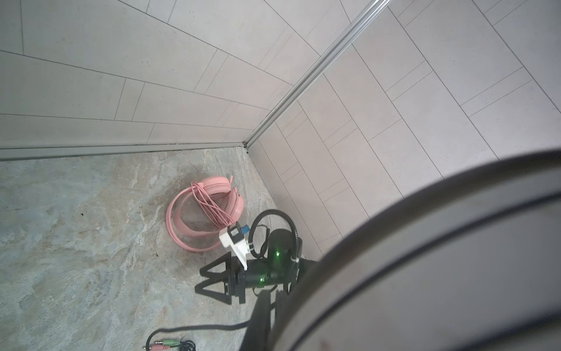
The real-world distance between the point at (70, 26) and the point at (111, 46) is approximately 5.4 centimetres.
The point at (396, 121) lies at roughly 64.5 centimetres from the camera.
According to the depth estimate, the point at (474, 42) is 52.2 centimetres from the camera.
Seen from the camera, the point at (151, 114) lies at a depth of 52.6 centimetres.
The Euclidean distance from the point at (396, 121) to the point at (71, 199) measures 89.3 centimetres.
